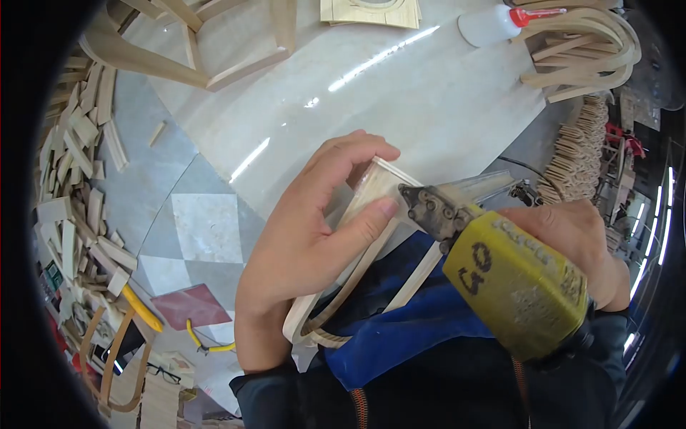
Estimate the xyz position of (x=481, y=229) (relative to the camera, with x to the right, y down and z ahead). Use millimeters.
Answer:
(58, 8, 101)

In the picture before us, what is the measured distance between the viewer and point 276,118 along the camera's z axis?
0.225m

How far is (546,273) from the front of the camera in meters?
0.073

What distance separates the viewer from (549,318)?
6.4 cm

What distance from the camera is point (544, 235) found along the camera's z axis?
101 mm

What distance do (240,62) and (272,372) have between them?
0.391 meters

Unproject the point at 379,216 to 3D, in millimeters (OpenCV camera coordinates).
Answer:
(9, 2, 158)

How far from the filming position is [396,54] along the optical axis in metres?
0.230

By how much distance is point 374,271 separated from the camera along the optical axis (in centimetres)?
33.3

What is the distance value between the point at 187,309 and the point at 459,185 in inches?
17.94

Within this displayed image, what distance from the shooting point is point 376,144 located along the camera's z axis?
16.3 centimetres

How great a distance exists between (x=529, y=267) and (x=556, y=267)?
0.020 m

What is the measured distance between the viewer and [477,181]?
0.583 feet

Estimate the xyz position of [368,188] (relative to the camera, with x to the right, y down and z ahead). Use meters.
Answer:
(0.001, -0.018, 0.167)

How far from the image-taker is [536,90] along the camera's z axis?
321mm
